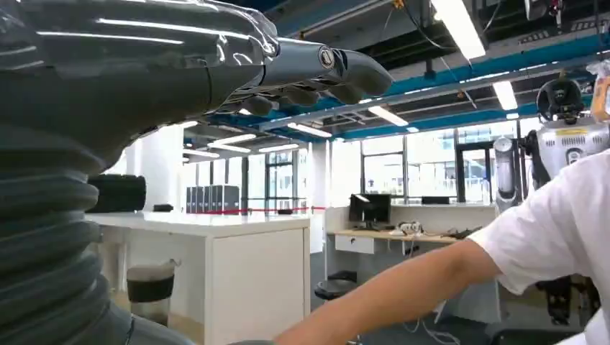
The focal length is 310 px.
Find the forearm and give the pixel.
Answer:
(403,291)

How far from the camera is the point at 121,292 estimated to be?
937 millimetres
